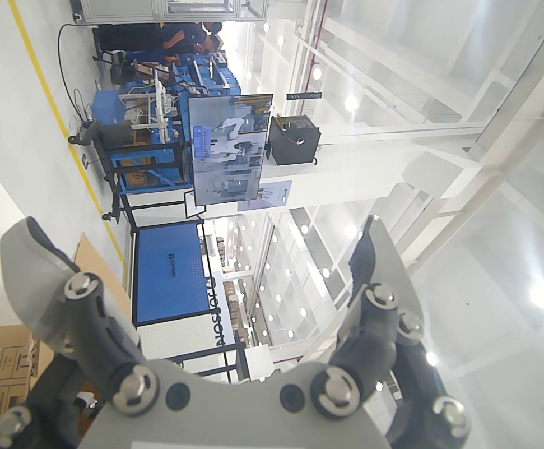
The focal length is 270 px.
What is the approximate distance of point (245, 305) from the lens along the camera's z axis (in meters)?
9.653

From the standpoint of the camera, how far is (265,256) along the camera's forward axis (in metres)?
9.348

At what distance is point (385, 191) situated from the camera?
533.9 cm

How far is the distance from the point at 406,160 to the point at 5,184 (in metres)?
5.346

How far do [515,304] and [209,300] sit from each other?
287.40 inches

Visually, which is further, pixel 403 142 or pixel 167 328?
pixel 403 142

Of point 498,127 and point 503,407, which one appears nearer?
point 498,127

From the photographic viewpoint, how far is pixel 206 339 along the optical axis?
3.169 metres

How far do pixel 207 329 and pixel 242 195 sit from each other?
5.575 ft

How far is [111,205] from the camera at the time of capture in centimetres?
304.7

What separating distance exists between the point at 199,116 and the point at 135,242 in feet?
7.458

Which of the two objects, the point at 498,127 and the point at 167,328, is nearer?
the point at 167,328

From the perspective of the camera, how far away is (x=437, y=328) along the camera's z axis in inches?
332.28

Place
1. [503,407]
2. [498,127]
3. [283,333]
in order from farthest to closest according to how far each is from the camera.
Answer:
[283,333]
[503,407]
[498,127]

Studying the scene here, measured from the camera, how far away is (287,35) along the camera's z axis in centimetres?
789.1

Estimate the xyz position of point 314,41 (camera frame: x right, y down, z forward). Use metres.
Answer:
(1.320, -5.601, 7.989)

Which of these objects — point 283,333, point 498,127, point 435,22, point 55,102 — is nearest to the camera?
point 55,102

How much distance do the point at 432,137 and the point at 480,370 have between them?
21.895ft

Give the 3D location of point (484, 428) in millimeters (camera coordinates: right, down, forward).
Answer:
(5694, 5451, 7522)

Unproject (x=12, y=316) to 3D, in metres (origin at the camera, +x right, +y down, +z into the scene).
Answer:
(-0.439, 0.160, 0.395)

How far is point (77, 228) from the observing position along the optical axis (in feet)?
6.703

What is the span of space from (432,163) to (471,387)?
274.13 inches

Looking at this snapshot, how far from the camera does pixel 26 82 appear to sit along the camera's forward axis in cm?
141.2
